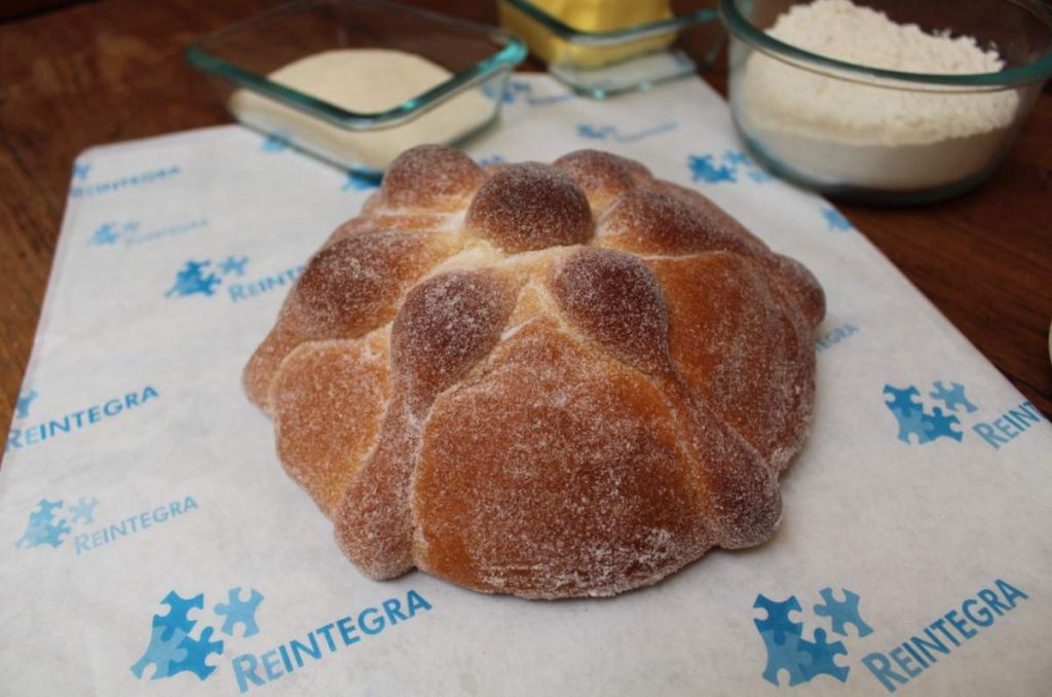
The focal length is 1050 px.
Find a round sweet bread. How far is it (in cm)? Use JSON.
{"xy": [538, 377], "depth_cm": 33.1}
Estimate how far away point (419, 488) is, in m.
0.336
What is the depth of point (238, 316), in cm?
45.8
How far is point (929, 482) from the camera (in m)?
0.375
